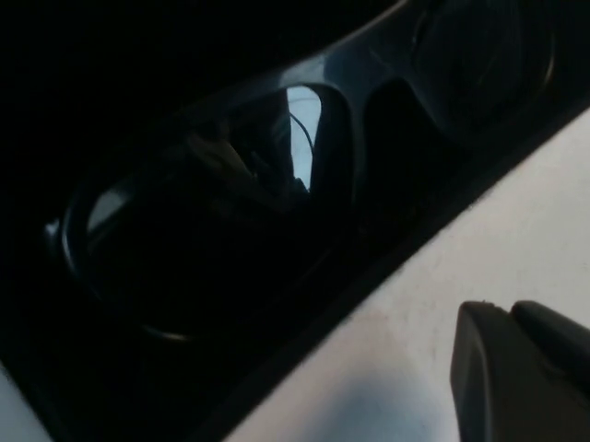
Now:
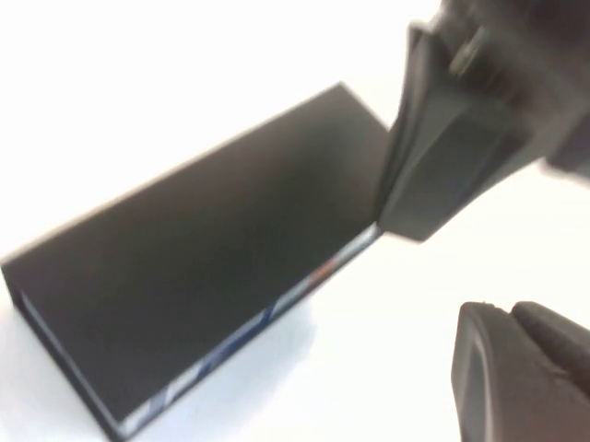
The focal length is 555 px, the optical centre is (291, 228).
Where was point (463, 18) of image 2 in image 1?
out of view
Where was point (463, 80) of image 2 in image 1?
out of view
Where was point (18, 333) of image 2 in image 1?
out of view
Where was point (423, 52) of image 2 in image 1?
out of view
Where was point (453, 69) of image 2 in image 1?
out of view
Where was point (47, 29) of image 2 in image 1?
out of view
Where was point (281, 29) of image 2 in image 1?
out of view
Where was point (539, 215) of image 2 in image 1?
out of view
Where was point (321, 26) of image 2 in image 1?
out of view
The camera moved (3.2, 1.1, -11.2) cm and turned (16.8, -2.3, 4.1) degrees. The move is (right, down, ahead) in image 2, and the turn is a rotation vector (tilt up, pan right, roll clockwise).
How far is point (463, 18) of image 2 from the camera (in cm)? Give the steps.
In image 1: out of view, so can't triangulate
Estimated depth ~ 15.2 cm
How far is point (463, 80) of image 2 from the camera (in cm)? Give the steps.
In image 1: out of view, so can't triangulate
Estimated depth ~ 16.5 cm
